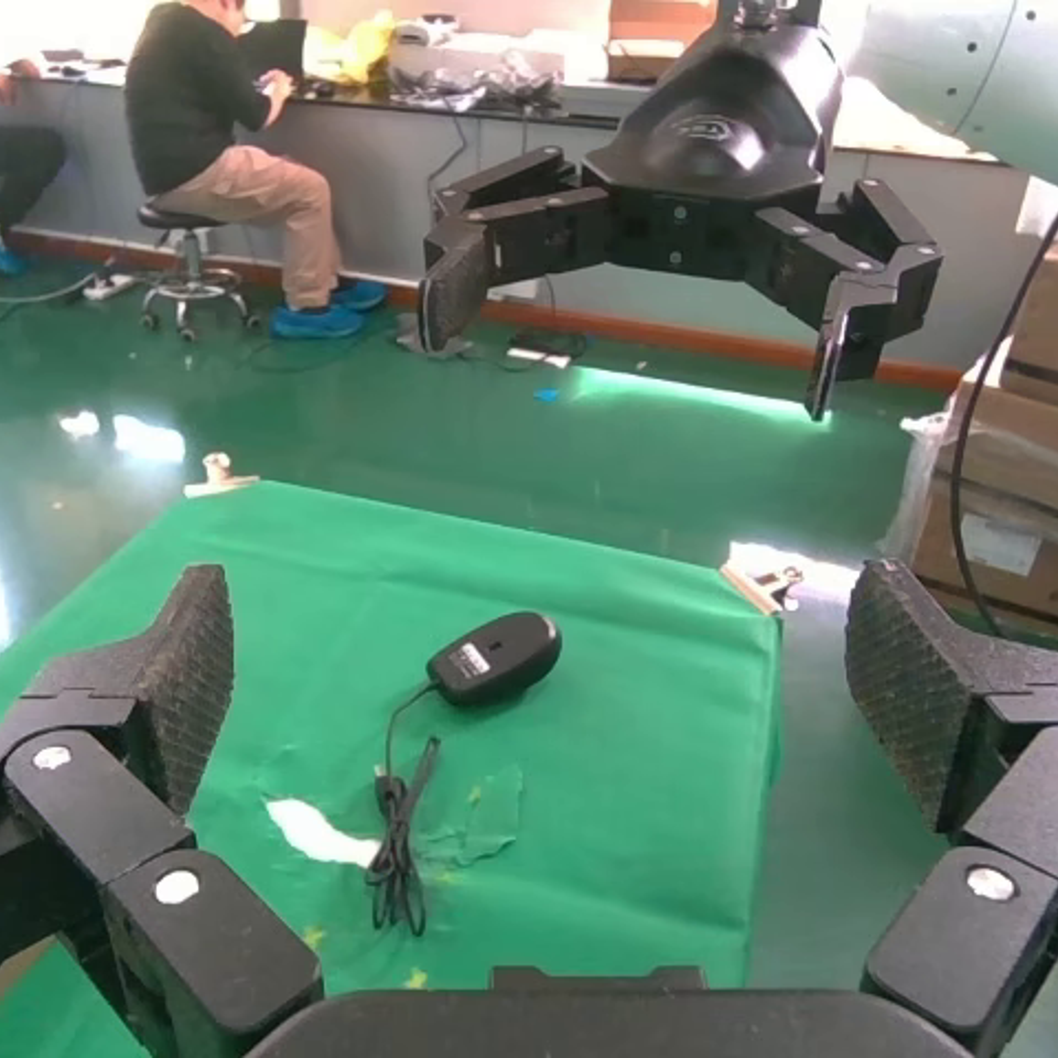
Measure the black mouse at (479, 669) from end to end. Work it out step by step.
Physical size ≈ 11.0 cm
Edges: (436, 691), (557, 631)
Apparent size = √((557 − 436)² + (691 − 631)²) = 135 px
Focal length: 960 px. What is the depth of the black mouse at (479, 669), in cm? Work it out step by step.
Depth = focal length × physical size / apparent size = 960 × 11.0 / 135 = 78.2 cm
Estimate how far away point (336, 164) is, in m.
3.31
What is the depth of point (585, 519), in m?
2.41
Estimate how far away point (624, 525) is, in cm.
238.6
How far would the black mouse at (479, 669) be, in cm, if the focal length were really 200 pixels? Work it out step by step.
Depth = focal length × physical size / apparent size = 200 × 11.0 / 135 = 16.3 cm
